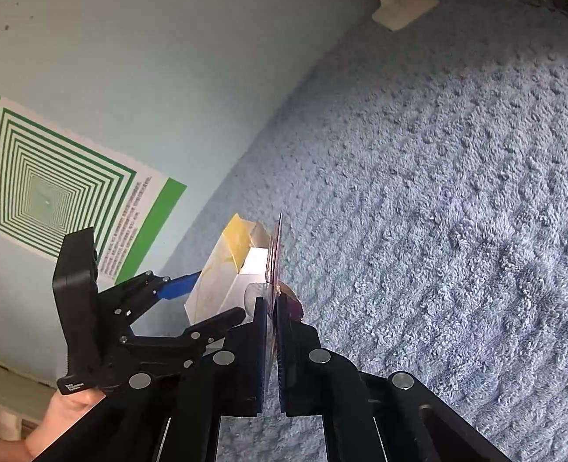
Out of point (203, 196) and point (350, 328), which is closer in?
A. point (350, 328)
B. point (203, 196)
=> A
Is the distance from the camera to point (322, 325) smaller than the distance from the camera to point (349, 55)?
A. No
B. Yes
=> B
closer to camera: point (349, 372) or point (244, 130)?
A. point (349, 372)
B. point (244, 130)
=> A
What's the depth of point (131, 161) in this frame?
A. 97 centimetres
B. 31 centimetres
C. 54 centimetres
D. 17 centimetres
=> C
